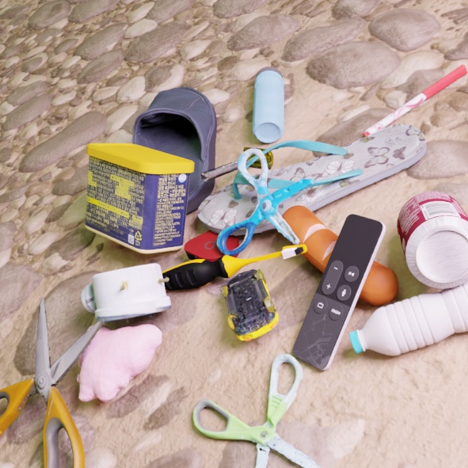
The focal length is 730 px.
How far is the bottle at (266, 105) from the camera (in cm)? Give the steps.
Opposite edges: (270, 66), (267, 143)
Physical size ≈ 10.1 cm
Apparent size = √((270 - 267)² + (143 - 66)²) = 77 px
Distance from the camera = focal length × physical size / apparent size = 730 × 10.1 / 77 = 95.8 cm
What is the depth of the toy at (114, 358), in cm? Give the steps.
Opposite edges: (79, 400), (154, 325)
Physical size ≈ 11.1 cm
Apparent size = √((154 - 79)² + (400 - 325)²) = 106 px
Distance from the camera = focal length × physical size / apparent size = 730 × 11.1 / 106 = 76.4 cm
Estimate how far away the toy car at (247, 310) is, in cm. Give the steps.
Opposite edges: (237, 274), (260, 336)
Physical size ≈ 6.8 cm
Apparent size = √((260 - 237)² + (336 - 274)²) = 66 px
Distance from the camera = focal length × physical size / apparent size = 730 × 6.8 / 66 = 75.2 cm
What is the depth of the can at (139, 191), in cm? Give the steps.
Opposite edges: (139, 145), (139, 253)
Physical size ≈ 12.9 cm
Apparent size = 253 - 145 = 108 px
Distance from the camera = focal length × physical size / apparent size = 730 × 12.9 / 108 = 87.2 cm
